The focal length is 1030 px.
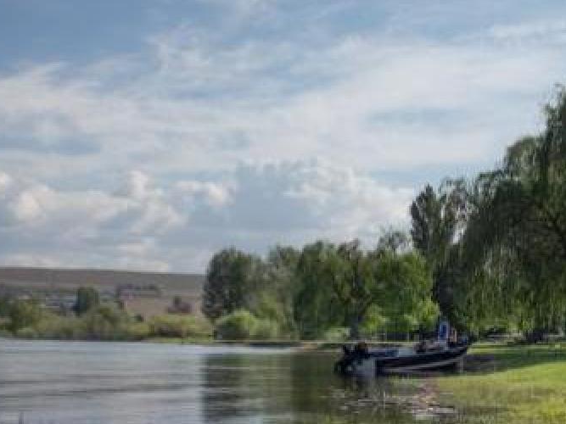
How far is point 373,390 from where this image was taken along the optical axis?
3782 cm

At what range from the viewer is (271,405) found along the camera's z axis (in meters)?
31.1

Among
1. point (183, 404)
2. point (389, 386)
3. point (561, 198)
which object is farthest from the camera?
point (561, 198)

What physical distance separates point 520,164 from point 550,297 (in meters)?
7.18

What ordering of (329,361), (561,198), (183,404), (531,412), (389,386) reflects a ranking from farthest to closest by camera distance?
(329,361) > (561,198) > (389,386) > (183,404) > (531,412)

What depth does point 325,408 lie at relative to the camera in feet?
96.6

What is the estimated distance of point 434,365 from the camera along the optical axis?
51.1 metres

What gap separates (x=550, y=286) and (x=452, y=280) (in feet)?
23.2

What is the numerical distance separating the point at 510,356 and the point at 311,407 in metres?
28.4

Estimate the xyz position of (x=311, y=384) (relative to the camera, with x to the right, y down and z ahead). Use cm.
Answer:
(119, 710, 4245)

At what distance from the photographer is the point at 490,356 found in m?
58.9

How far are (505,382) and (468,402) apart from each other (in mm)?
7524

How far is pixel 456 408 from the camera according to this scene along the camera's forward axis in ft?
90.9

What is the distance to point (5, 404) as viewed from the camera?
110 ft

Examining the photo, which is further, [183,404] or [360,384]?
[360,384]

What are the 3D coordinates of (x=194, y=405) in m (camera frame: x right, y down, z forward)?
(-2.71, 6.00, 32.22)

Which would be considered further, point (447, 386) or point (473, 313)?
point (473, 313)

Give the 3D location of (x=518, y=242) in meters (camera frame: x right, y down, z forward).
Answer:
(11.33, 1.46, 49.06)

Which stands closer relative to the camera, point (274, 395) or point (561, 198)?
point (274, 395)

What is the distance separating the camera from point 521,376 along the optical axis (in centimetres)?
3867

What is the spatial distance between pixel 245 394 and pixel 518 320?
19715 millimetres

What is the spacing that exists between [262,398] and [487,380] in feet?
31.7

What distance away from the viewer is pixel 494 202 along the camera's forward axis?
4989 cm
